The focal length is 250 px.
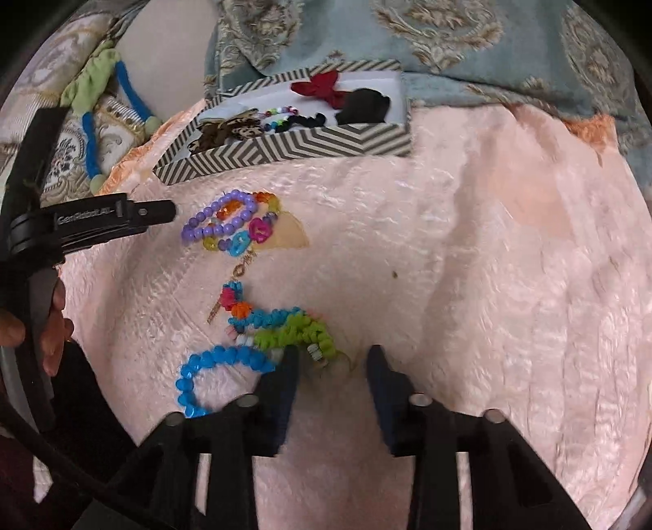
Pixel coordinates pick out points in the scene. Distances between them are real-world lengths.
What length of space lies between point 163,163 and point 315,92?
0.24 metres

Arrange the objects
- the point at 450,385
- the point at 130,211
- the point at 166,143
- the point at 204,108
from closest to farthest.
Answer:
the point at 450,385 → the point at 130,211 → the point at 204,108 → the point at 166,143

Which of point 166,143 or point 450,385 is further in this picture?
point 166,143

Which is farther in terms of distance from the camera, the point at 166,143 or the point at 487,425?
the point at 166,143

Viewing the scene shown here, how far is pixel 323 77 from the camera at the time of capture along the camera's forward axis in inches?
10.57

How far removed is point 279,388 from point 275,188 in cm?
18.1

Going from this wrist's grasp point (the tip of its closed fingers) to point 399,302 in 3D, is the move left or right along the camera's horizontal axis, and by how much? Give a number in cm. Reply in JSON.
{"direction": "right", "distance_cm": 3.8}

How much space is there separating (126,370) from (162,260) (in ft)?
0.35

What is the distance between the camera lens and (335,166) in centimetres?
21.1

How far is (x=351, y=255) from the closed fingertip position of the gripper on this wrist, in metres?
0.07

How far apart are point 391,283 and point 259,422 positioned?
10.3 centimetres

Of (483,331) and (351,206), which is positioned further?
(351,206)

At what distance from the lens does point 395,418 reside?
74 mm

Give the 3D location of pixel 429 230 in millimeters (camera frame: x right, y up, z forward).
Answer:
(68, 40, 156)

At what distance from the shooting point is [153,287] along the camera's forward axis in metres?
0.19

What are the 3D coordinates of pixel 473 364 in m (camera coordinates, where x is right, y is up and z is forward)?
(0.068, -0.035, 0.101)

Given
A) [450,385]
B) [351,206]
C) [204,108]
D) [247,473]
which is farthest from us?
[204,108]

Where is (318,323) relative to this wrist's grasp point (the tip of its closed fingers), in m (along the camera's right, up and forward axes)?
(-0.006, 0.018, 0.006)

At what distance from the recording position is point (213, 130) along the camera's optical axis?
0.27 m

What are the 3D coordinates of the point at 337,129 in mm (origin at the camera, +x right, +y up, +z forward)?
(8, 140, 187)

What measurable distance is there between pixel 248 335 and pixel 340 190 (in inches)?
5.21

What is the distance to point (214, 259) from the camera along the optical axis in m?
0.18

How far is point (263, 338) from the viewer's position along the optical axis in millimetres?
132

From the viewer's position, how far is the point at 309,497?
0.314 ft

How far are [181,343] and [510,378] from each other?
0.676ft

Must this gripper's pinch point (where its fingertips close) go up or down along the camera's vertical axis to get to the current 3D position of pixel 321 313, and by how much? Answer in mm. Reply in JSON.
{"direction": "up", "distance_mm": 23}

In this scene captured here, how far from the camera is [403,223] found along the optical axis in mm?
165
